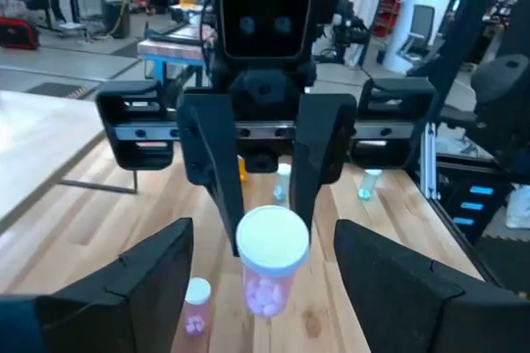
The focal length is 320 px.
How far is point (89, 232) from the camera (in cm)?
44.3
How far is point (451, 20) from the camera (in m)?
0.542
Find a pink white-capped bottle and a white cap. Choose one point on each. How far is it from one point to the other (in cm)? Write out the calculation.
Pink white-capped bottle: pixel (273, 231), depth ≈ 11.0 cm
White cap: pixel (198, 287), depth ≈ 30.8 cm
Difference across the image ≈ 10.2 cm
Depth difference = 30.8 − 11.0 = 19.8 cm
Total distance = √(difference across the image² + depth difference²) = √(10.2² + 19.8²) = 22.3 cm
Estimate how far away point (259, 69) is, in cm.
16.7
